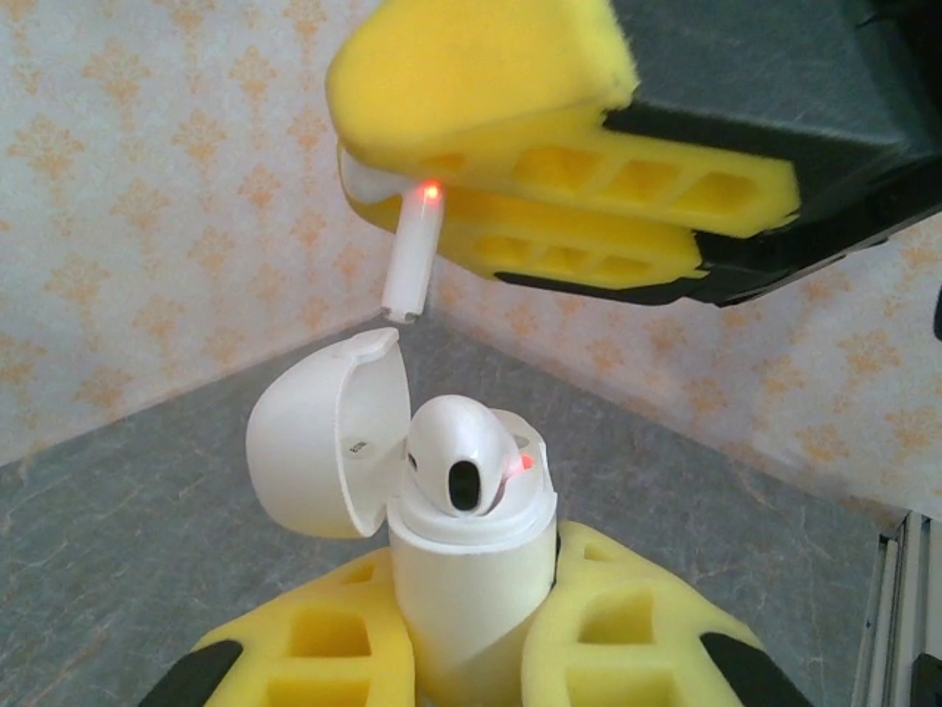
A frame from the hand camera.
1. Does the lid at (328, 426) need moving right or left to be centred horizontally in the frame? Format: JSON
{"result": "right"}
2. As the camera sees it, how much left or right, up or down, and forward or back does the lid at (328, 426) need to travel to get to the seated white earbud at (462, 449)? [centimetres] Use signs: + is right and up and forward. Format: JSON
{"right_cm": 1.4, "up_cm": -0.3, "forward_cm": 0.2}
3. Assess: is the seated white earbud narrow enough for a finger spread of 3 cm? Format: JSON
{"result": true}
